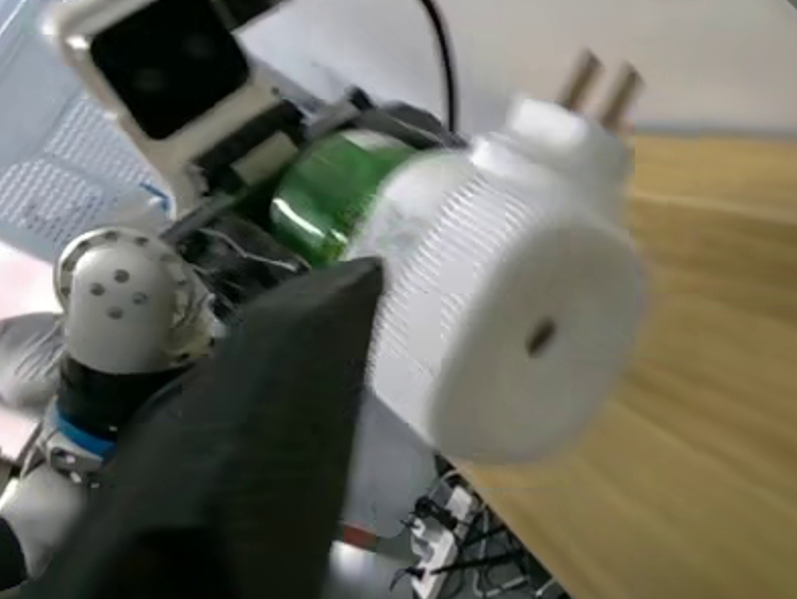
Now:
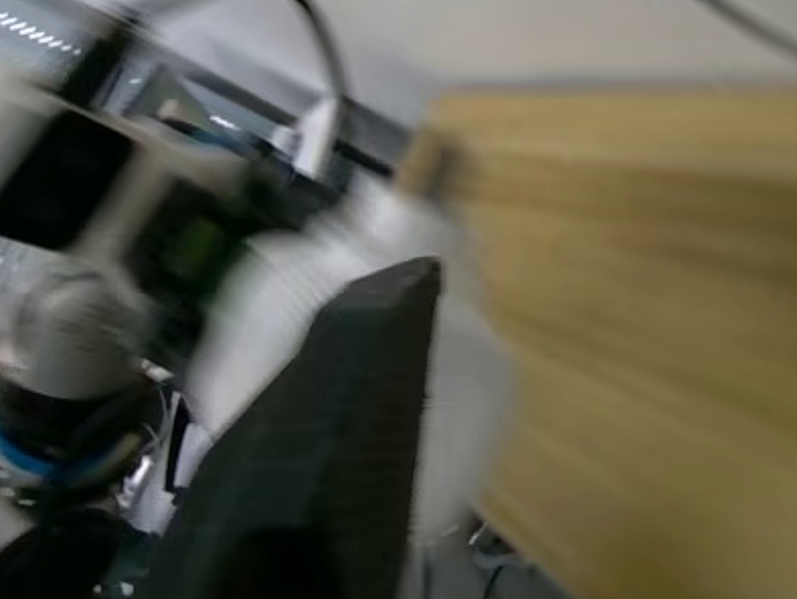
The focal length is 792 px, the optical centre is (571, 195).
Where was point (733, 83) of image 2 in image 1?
out of view
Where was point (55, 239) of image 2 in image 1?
moved
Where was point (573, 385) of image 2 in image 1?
[663, 443]
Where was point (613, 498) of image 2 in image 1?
[698, 574]
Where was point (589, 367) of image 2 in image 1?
[682, 425]
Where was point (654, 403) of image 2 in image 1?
[751, 474]
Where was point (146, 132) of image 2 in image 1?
moved
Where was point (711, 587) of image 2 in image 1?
out of view
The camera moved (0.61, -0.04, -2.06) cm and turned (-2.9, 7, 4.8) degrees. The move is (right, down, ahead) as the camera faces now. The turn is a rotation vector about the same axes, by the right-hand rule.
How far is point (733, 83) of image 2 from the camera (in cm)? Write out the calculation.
In image 1: out of view, so can't triangulate
Depth ≈ 46.7 cm
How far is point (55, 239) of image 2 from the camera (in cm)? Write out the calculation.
In image 1: it moved, so can't triangulate
Depth ≈ 22.1 cm
